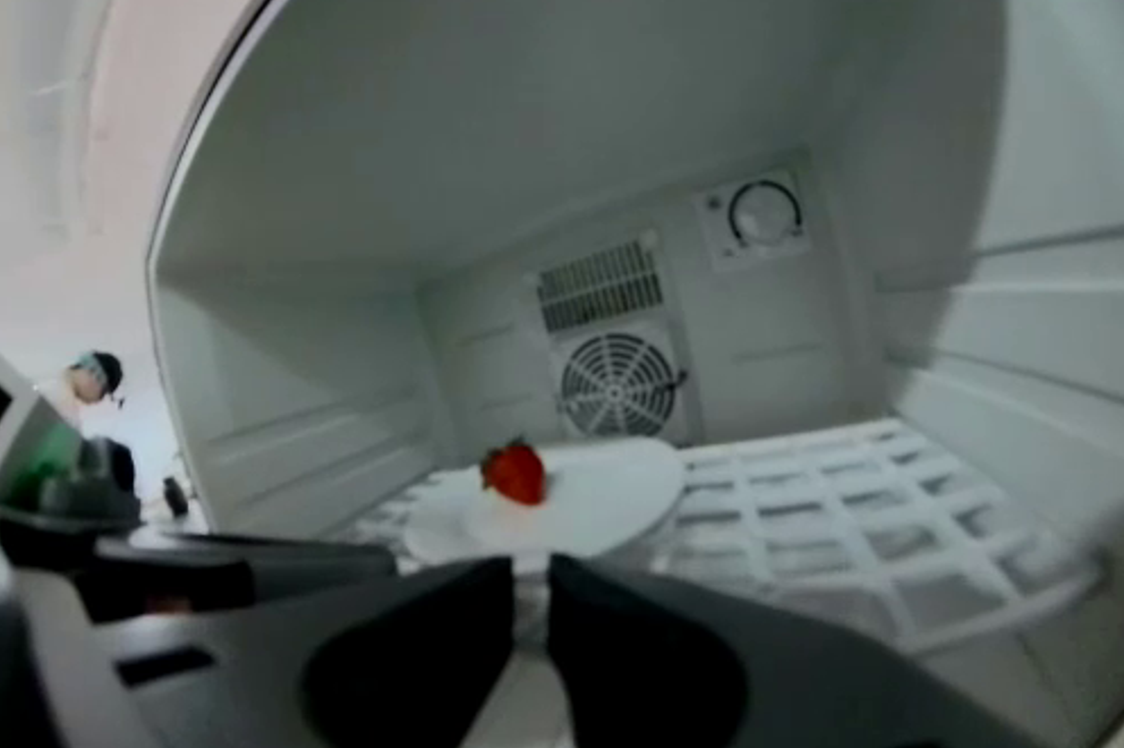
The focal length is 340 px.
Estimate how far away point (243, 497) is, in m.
0.162
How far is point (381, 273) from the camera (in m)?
0.252
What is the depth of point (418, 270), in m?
0.268
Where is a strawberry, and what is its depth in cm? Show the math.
Location: (515, 472)
Edges: (481, 471), (542, 471)
Span in pixels = 542 - 481 = 61 px
True span ~ 3.3 cm
Depth = focal length * true span / span in pixels = 340 * 3.3 / 61 = 18.4 cm
